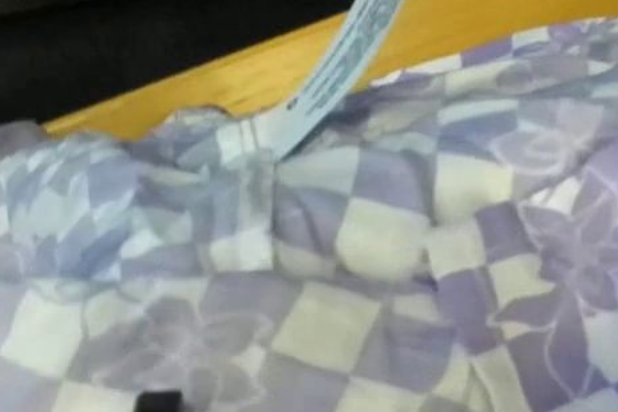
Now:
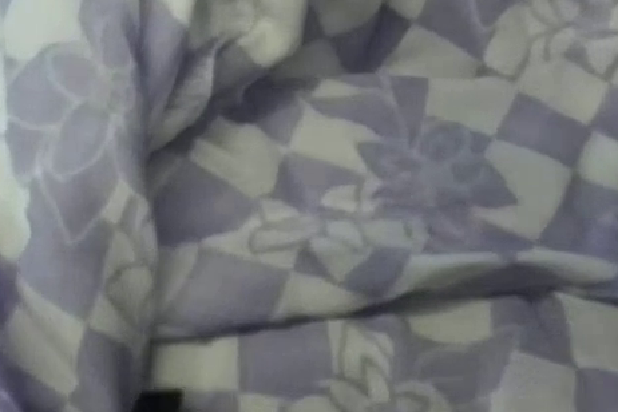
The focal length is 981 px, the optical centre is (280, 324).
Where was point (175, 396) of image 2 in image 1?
on the gripper
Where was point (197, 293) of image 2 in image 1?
out of view
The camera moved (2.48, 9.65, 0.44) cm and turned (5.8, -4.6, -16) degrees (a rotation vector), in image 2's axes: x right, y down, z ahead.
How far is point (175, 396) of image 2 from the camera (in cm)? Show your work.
In image 1: it moves with the camera, so can't triangulate
Estimated depth ~ 14.7 cm
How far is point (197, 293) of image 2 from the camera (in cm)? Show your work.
In image 1: out of view, so can't triangulate
Estimated depth ~ 15.9 cm
